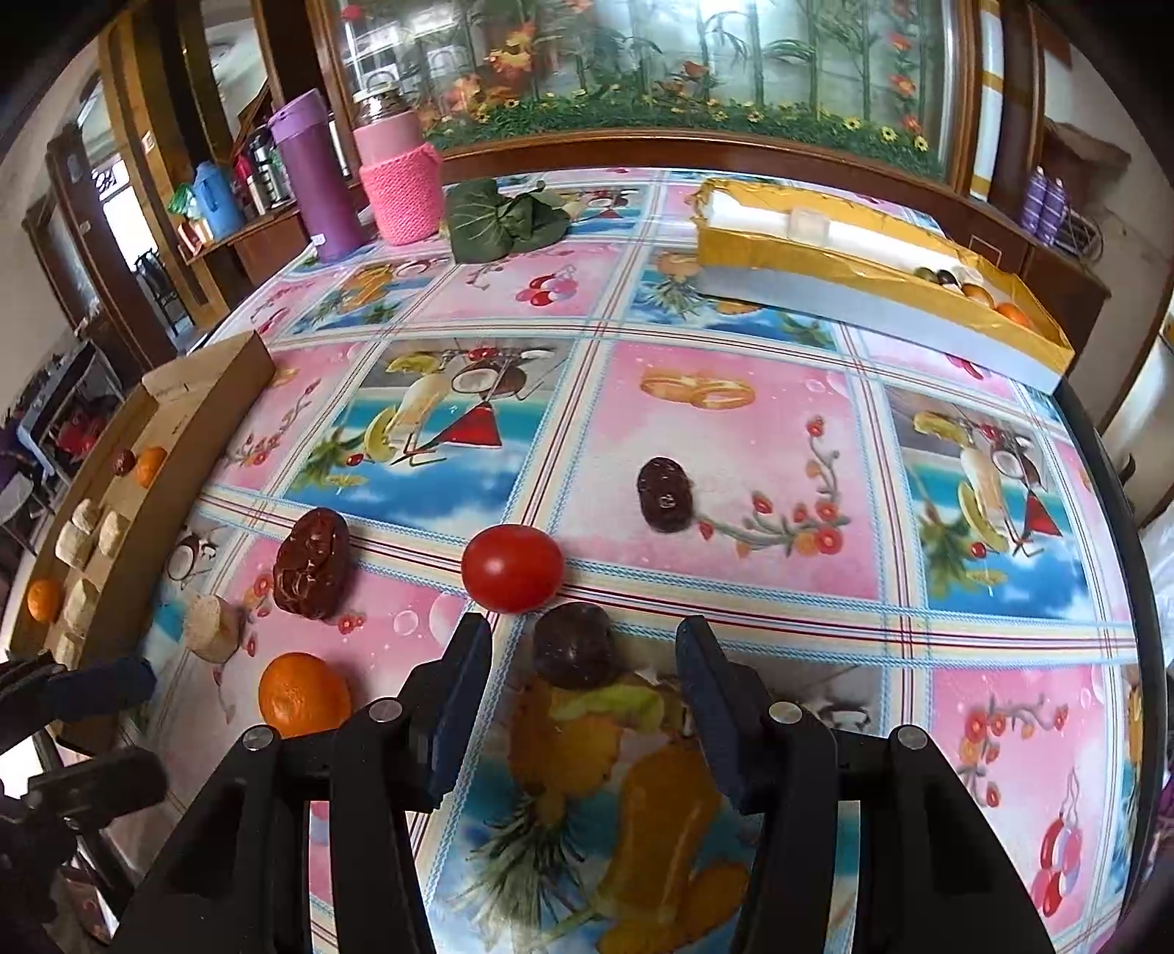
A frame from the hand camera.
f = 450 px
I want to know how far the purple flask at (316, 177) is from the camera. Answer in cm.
33.0cm.
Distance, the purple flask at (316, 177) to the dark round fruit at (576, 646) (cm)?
53.5cm.
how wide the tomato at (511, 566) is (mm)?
32mm.
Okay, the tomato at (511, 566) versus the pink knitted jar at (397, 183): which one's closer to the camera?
The tomato.
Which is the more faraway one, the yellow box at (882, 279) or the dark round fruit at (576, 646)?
The yellow box.
